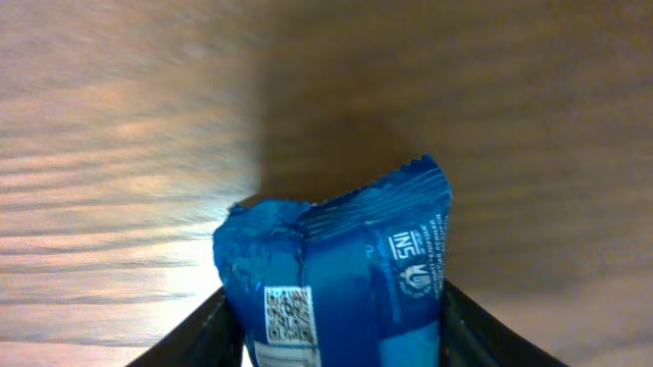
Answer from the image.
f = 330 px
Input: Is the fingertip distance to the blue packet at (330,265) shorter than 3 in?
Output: yes
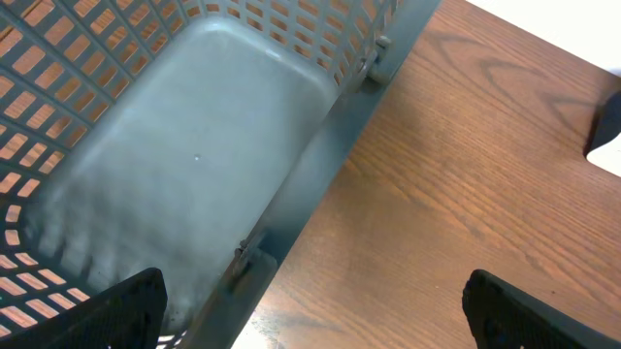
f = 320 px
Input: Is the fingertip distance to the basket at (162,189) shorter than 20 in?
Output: yes
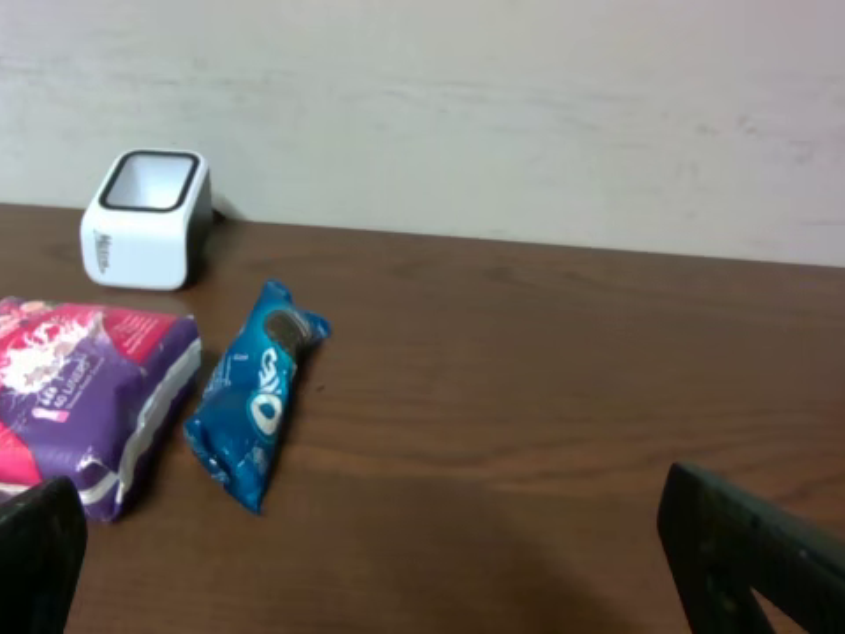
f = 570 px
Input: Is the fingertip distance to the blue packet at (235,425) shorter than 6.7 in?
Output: no
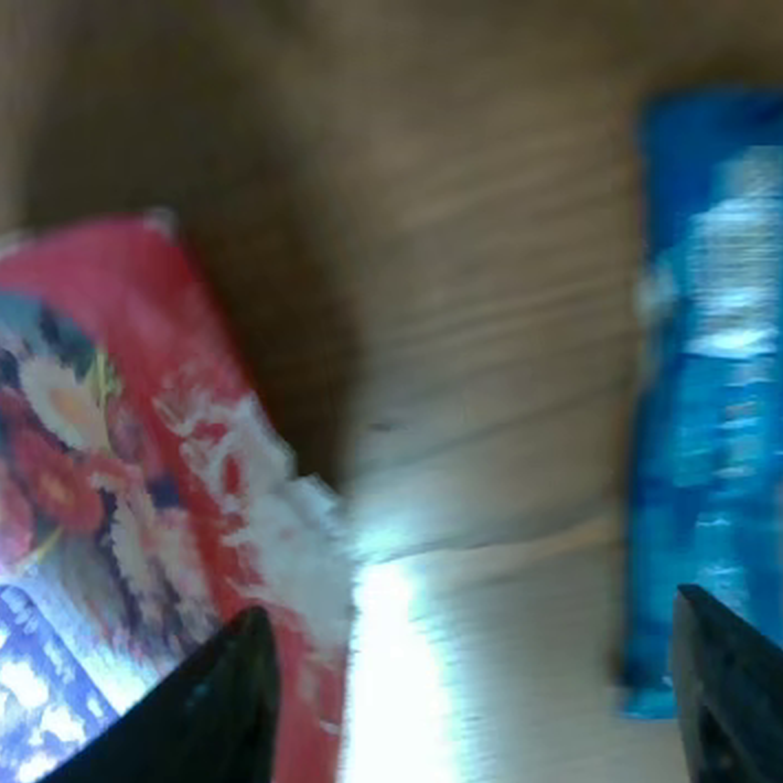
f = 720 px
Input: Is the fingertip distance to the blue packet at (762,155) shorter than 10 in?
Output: yes
